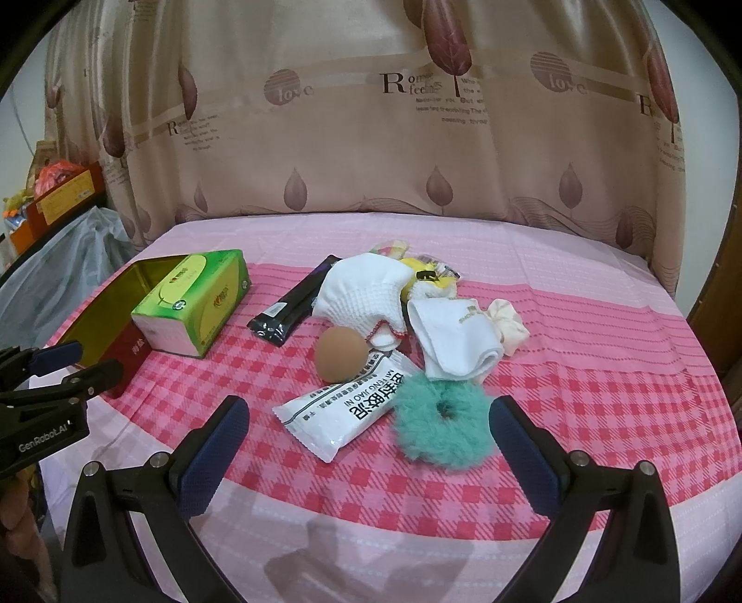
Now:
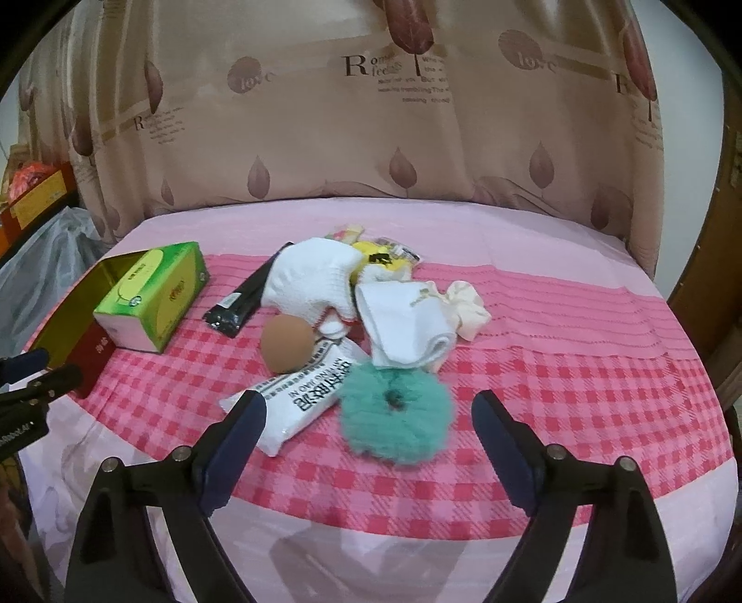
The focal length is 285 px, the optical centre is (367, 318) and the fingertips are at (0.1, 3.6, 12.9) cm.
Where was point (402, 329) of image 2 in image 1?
[454, 344]
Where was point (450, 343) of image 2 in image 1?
[498, 357]
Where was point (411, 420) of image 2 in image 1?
[464, 428]
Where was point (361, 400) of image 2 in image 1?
[416, 409]
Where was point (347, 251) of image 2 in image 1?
[399, 267]
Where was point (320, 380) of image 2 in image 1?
[374, 390]
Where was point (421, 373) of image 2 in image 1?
[470, 385]
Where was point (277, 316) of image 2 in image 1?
[330, 328]
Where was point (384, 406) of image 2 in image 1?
[437, 415]
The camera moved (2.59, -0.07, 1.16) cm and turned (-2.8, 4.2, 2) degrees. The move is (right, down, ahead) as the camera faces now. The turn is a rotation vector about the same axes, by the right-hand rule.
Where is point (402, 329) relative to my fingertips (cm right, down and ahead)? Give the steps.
In image 1: (454, 344)
Lens distortion: too large to triangulate
Depth by eye ≈ 20.0 cm
Right of the camera = (x - centre x) · depth / focal length = (402 - 367) · 20.0 / 285 = 2.5 cm
Down from the camera = (y - centre y) · depth / focal length = (329 - 318) · 20.0 / 285 = 0.8 cm
From the fingertips = (right, down, depth) - fingertips = (2.5, 0.8, 20.0) - (0.1, 3.6, 12.9) = (2.4, -2.8, 7.1) cm
Between the fingers? no
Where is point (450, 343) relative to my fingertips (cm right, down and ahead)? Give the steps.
In image 1: (498, 357)
Lens distortion: too large to triangulate
Depth by eye ≈ 18.7 cm
Right of the camera ≈ 5.6 cm
Down from the camera ≈ 1.7 cm
From the fingertips = (right, down, depth) - fingertips = (5.6, 1.7, 18.7) - (0.1, 3.6, 12.9) = (5.5, -1.9, 5.8) cm
Between the fingers? no
